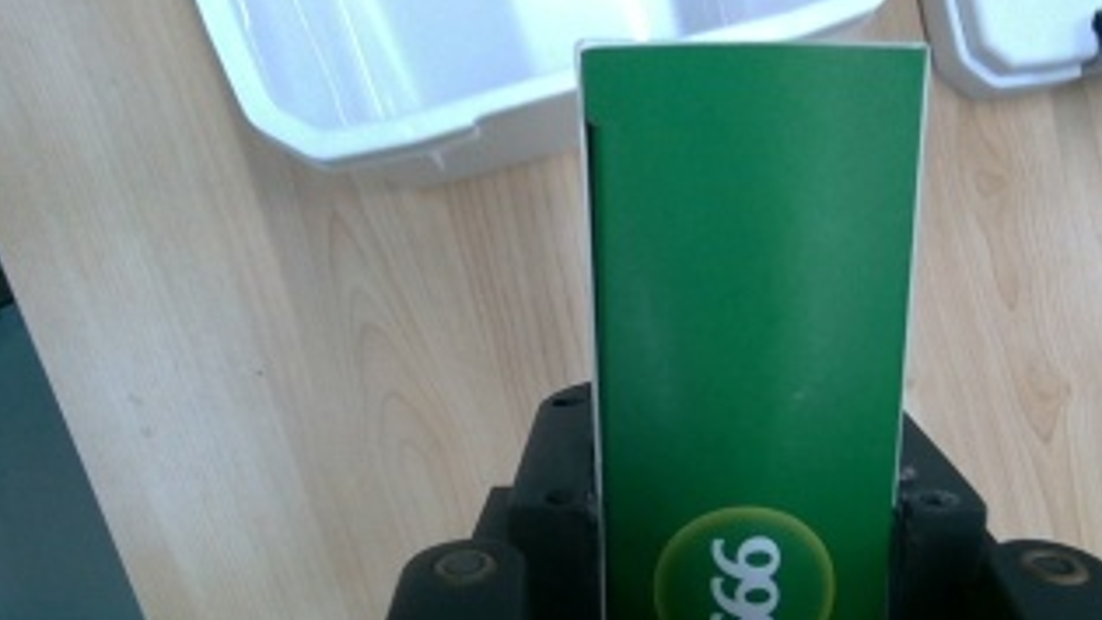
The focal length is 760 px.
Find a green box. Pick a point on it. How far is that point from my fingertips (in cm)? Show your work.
Where the fingertips would meet: pixel (713, 450), depth ≈ 11.2 cm
Green box: pixel (753, 138), depth ≈ 6.5 cm
Forward = object depth - fingertip depth = 6.5 - 11.2 = -4.7 cm
Right of the fingertips ≈ 0.0 cm
Down from the fingertips ≈ -2.9 cm
Total distance = sqrt(forward^2 + right^2 + down^2) = sqrt((-4.7)^2 + 0.0^2 + (-2.9)^2) = 5.5 cm
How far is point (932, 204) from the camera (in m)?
0.340
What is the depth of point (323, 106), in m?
0.293
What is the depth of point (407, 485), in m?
0.327
